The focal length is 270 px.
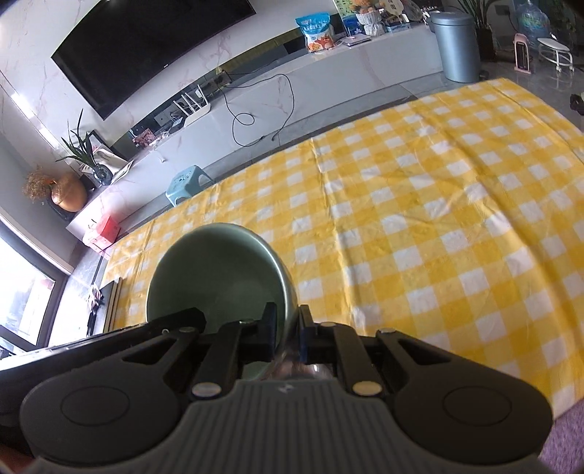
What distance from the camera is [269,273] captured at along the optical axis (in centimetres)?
16.0

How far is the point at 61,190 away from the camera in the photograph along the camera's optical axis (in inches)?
64.91

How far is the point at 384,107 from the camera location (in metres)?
1.247

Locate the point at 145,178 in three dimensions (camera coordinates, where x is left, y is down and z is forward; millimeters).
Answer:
(986, -466, 1685)

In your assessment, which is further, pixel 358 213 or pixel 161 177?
pixel 161 177

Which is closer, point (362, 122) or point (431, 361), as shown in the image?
point (431, 361)

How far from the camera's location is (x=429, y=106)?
455mm

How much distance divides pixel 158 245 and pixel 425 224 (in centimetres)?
55.0

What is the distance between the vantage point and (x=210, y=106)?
146.9cm

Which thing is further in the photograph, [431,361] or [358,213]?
[358,213]

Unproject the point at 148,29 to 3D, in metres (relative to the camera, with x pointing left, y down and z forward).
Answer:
(0.809, -1.260, 1.059)

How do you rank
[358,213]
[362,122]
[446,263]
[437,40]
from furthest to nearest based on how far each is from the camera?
[437,40] → [362,122] → [358,213] → [446,263]

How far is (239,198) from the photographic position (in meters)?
0.539

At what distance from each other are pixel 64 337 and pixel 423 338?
2.375m

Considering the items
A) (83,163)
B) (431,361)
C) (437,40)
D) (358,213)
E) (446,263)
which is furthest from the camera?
(83,163)

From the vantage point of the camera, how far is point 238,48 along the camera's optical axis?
1.344m

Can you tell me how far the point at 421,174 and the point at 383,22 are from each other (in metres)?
1.465

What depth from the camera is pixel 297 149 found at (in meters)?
0.553

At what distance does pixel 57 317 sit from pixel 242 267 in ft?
8.750

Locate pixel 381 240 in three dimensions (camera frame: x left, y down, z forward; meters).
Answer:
(-0.121, -0.007, 0.339)

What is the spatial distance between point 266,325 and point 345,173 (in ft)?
1.272

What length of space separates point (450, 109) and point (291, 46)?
1419 millimetres

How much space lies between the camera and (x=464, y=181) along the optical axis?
323mm
